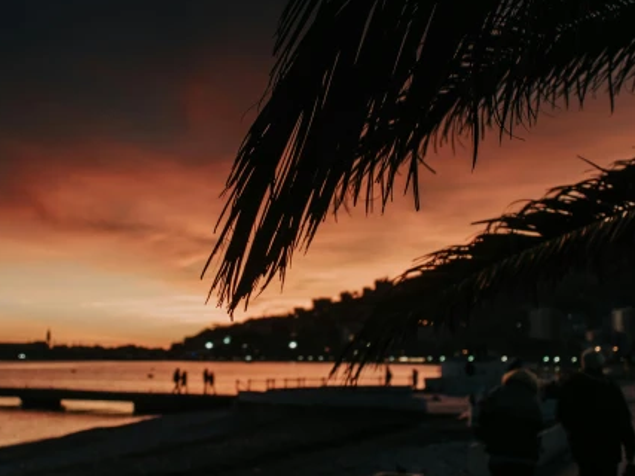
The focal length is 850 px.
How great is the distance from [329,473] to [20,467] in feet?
40.8

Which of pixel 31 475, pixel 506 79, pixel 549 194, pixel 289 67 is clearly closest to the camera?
pixel 289 67

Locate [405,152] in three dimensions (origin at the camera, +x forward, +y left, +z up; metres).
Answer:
(1.51, -0.15, 0.15)

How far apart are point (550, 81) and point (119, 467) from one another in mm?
21918

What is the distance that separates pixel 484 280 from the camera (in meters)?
3.42

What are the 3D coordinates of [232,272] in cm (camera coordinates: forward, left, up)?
(129, 13, -5)

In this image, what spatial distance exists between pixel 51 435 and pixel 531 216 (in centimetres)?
4303

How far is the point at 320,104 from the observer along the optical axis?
1249 millimetres

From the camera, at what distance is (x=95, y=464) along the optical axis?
24073mm

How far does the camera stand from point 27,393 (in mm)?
64815

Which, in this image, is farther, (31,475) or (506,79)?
(31,475)

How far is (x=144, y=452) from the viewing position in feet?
88.2

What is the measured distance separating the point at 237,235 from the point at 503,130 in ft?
2.63

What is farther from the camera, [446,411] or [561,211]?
[446,411]

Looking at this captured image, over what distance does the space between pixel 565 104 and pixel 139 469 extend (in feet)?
68.7

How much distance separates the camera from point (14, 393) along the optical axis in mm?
65264

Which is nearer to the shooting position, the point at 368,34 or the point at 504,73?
the point at 368,34

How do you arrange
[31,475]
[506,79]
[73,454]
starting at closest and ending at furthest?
[506,79] < [31,475] < [73,454]

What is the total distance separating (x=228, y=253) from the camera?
128cm

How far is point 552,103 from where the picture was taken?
234 cm

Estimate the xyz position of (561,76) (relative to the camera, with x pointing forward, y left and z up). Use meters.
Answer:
(2.35, -0.67, 0.44)

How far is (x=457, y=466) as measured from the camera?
49.7ft

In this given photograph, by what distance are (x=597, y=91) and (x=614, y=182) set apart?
1.14 meters
